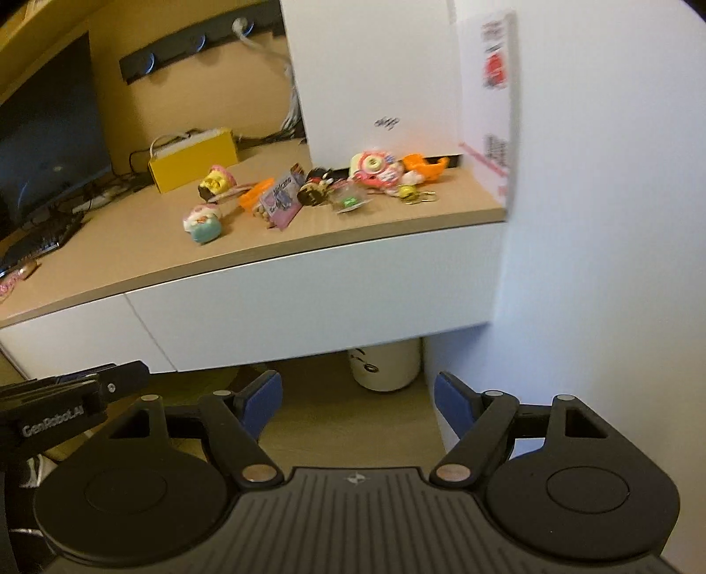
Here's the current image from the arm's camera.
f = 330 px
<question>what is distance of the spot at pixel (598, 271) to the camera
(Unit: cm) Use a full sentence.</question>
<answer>In camera coordinates, the spot at pixel (598, 271) has a depth of 20.4 centimetres.</answer>
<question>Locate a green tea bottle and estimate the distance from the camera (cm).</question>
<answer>I can't answer that: there isn't a green tea bottle in the photo.</answer>
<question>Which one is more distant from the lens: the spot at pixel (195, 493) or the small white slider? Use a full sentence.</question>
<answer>I don't see any small white slider in this image.</answer>
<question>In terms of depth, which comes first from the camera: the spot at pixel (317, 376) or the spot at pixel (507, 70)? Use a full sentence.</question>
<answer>Of the two, the spot at pixel (317, 376) and the spot at pixel (507, 70), the one nearest the camera is the spot at pixel (507, 70).</answer>
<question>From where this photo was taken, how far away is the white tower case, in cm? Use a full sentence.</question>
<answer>I can't answer that: there isn't a white tower case in the photo.</answer>
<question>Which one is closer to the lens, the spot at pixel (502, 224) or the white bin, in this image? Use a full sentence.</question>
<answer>Weighing the spot at pixel (502, 224) against the white bin for camera distance, the nearer is the spot at pixel (502, 224).</answer>
